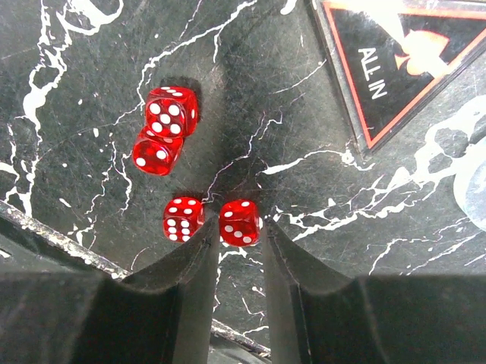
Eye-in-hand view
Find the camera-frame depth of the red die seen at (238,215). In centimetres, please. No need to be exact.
About 14 centimetres from the camera.

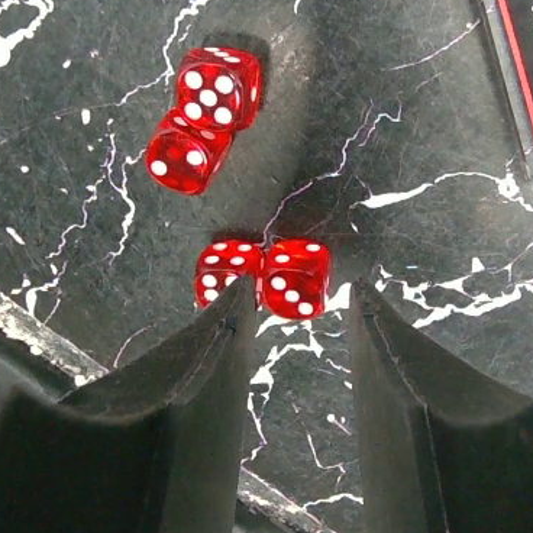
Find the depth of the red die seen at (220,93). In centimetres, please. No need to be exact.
About 14 centimetres from the camera.

